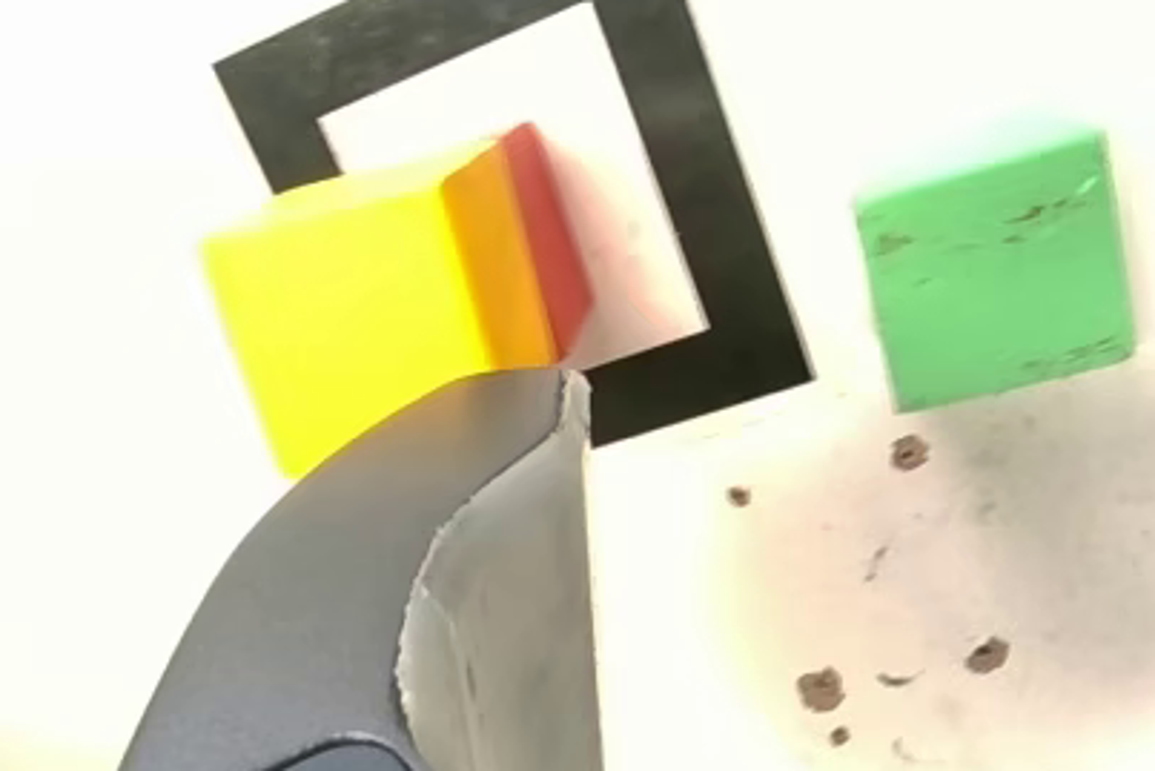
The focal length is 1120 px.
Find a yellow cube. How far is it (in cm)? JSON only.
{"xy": [382, 285], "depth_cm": 16.2}
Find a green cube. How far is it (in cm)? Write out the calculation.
Position in the image: (993, 242)
Endpoints: (871, 289), (1117, 233)
Apparent size = √((1117 − 871)² + (289 − 233)²) = 252 px
Physical size ≈ 4.0 cm
Depth = focal length × physical size ÷ apparent size = 1120 × 4.0 ÷ 252 = 17.8 cm
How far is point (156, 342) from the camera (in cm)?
26.4
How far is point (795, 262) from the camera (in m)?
0.231
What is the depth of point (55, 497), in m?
0.288
